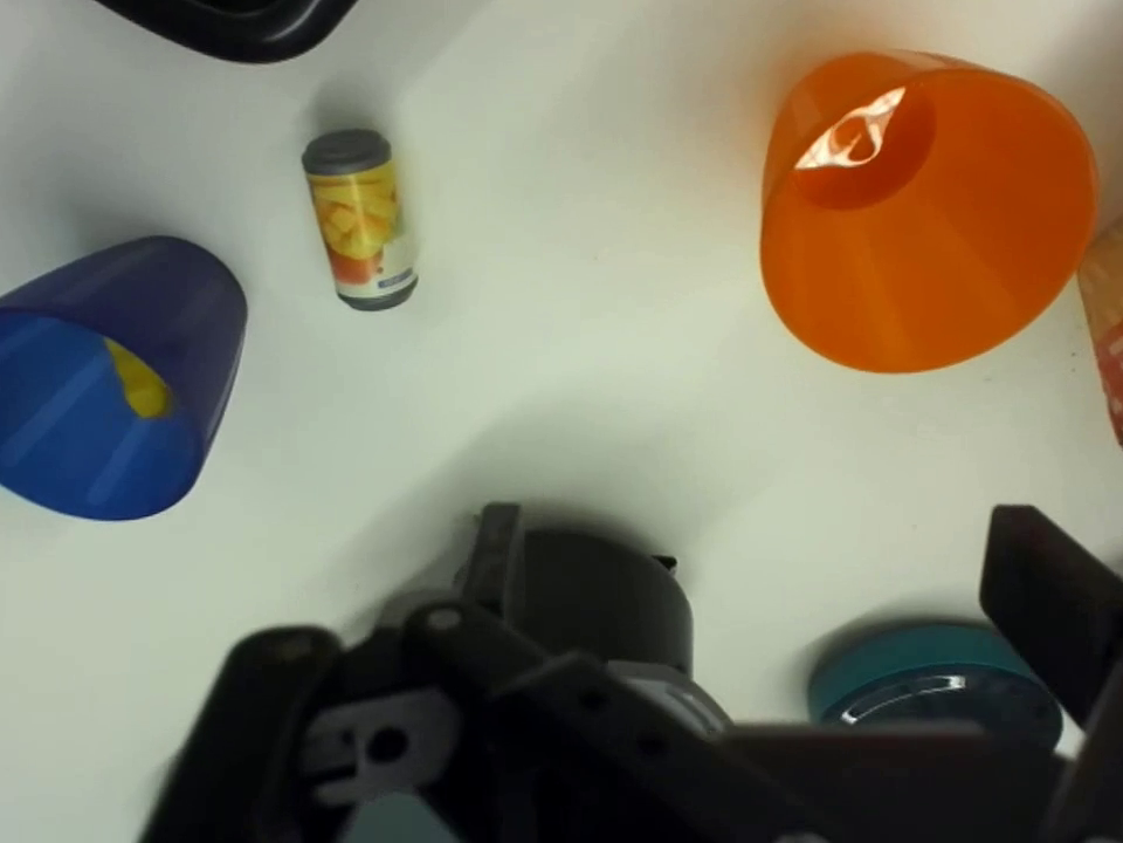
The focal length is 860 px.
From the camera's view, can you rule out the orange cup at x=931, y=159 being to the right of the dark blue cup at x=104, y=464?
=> No
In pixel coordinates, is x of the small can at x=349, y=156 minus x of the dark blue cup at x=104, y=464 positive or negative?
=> Positive
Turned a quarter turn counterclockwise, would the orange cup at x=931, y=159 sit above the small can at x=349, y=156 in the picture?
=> Yes
